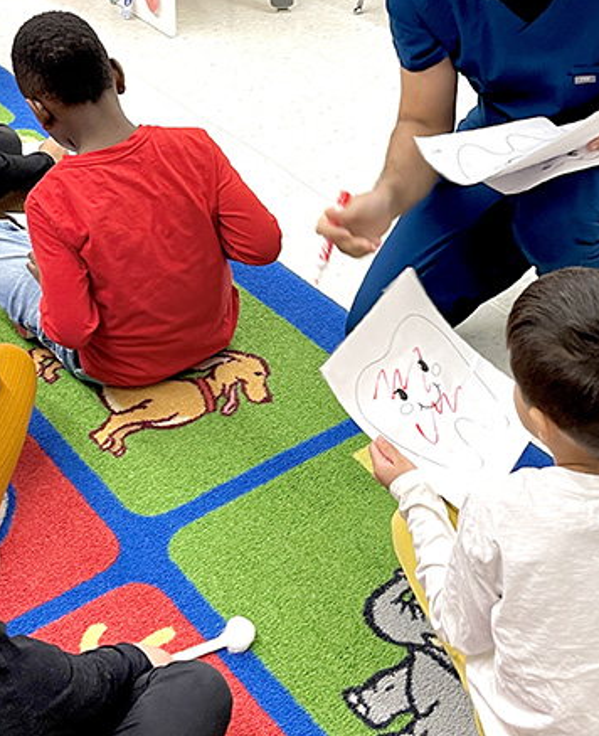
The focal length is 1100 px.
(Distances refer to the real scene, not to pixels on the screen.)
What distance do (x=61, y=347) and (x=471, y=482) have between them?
992 millimetres

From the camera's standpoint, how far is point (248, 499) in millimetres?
2036

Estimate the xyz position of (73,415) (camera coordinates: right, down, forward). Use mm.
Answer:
(-467, 98, 2269)

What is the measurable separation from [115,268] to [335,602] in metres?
0.74

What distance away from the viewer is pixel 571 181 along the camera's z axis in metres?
2.00

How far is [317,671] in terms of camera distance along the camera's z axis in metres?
1.72

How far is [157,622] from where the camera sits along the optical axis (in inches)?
71.5

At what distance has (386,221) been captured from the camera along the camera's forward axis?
2.03m

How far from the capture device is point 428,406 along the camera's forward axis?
1.91 metres

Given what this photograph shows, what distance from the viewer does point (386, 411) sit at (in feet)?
6.29

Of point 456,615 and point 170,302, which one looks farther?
point 170,302

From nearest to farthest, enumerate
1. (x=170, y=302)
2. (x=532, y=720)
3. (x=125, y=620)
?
(x=532, y=720), (x=125, y=620), (x=170, y=302)

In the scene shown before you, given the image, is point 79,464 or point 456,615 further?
point 79,464

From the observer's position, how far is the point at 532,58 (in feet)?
6.43

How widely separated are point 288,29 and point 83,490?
7.52ft

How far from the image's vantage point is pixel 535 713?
4.65 feet

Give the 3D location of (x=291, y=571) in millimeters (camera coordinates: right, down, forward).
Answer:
(-13, 350, 1884)

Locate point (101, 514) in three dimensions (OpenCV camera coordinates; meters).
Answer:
(-0.37, 0.27, 2.04)

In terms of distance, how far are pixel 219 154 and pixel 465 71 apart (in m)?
0.49

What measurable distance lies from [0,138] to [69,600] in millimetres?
1528

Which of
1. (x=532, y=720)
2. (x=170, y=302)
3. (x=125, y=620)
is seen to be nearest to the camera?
(x=532, y=720)

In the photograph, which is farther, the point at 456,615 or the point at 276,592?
the point at 276,592

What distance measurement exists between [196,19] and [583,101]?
226cm
